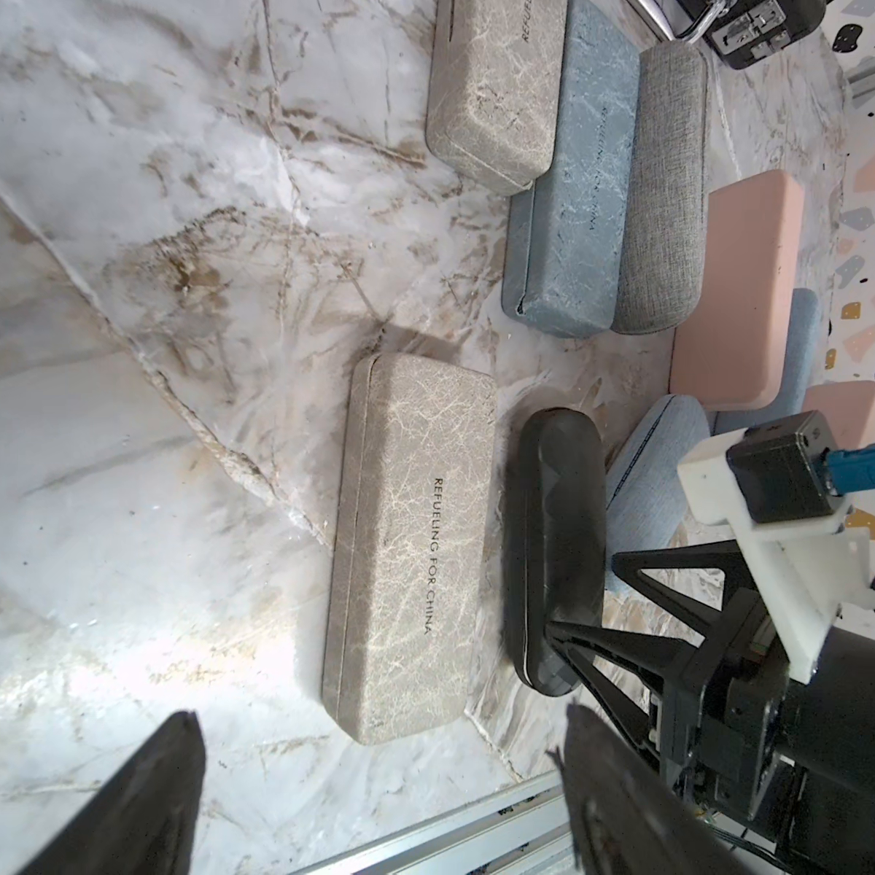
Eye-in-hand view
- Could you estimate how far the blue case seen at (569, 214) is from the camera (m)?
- Estimated at 0.263 m.
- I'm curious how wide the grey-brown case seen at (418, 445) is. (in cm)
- 7.1 cm wide.
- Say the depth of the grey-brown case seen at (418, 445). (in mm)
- Somewhere near 213 mm.
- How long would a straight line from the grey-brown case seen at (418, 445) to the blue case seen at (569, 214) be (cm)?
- Looks like 15.3 cm.
